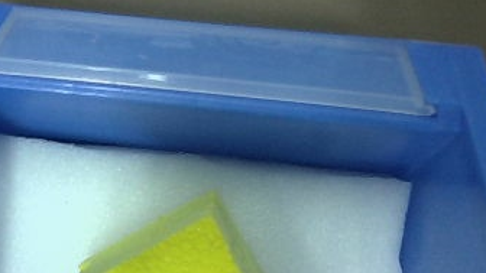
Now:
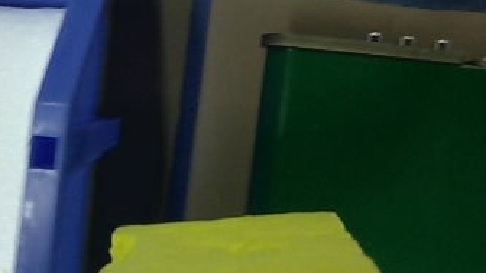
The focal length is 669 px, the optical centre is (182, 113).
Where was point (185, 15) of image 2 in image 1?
out of view
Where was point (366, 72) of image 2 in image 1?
out of view
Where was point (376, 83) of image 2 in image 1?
out of view
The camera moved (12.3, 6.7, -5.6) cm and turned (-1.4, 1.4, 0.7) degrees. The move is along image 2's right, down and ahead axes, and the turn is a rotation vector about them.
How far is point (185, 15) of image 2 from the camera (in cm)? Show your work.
In image 1: out of view, so can't triangulate
Depth ~ 34.6 cm
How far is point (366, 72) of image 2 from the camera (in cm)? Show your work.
In image 1: out of view, so can't triangulate
Depth ~ 27.6 cm
